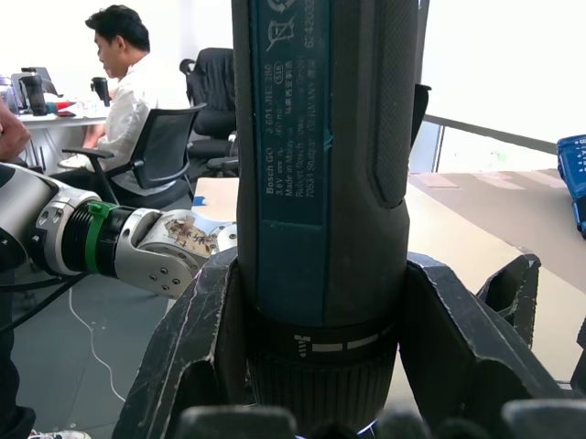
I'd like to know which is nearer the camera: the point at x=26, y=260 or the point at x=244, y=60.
I'd say the point at x=244, y=60.
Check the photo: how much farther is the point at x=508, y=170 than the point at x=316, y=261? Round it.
The point at x=508, y=170 sits 73 cm further back.
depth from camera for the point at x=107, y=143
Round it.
Maybe 151 cm.
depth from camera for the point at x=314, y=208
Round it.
I'd estimate 7 cm.
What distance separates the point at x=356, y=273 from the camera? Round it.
I'd say 7 cm.
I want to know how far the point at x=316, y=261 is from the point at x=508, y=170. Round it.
Roughly 87 cm.
